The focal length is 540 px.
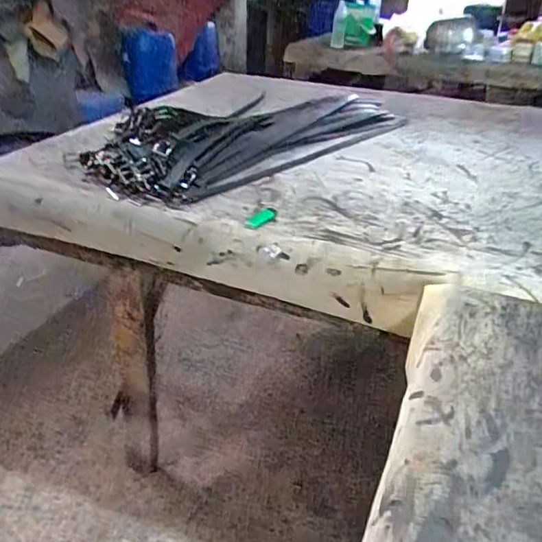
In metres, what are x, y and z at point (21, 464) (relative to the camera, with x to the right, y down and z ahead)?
(-0.662, 0.513, 1.429)

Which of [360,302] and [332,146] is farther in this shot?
[332,146]

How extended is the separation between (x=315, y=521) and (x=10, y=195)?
1034 mm

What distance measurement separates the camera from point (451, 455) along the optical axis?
50.5cm

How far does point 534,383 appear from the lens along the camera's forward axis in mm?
590

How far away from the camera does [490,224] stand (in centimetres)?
96.1

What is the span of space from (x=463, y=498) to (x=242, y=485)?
1.066 m

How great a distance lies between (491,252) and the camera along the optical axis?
86.9 centimetres

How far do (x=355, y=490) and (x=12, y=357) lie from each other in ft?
4.272

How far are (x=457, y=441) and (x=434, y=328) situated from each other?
0.632 feet

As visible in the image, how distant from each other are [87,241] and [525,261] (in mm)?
753

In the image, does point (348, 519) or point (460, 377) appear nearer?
point (460, 377)

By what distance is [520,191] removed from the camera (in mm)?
1082

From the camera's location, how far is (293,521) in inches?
53.20

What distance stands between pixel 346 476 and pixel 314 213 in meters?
0.847

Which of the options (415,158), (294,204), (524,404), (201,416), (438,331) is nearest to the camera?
(524,404)

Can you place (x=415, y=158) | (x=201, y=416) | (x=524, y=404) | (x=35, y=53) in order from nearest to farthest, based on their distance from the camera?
(x=524, y=404) → (x=415, y=158) → (x=201, y=416) → (x=35, y=53)

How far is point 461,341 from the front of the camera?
0.647 meters

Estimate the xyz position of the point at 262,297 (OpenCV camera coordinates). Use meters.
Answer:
(-0.015, 0.046, 0.936)

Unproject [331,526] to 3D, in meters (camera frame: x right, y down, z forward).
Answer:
(0.151, 0.634, 1.335)

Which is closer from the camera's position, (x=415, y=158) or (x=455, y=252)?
(x=455, y=252)

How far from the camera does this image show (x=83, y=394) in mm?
1734

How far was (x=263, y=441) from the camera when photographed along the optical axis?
1.579m
